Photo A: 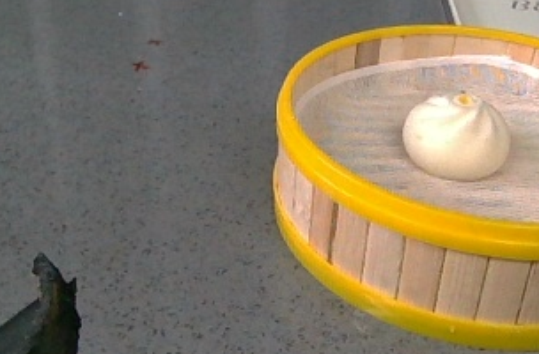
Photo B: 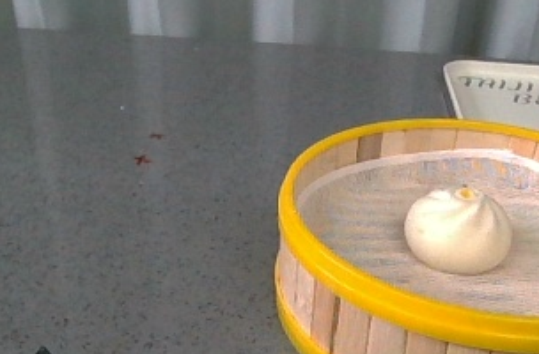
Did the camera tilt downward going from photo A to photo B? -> no
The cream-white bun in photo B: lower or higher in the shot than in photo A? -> lower
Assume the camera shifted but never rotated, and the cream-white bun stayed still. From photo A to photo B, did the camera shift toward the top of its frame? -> yes
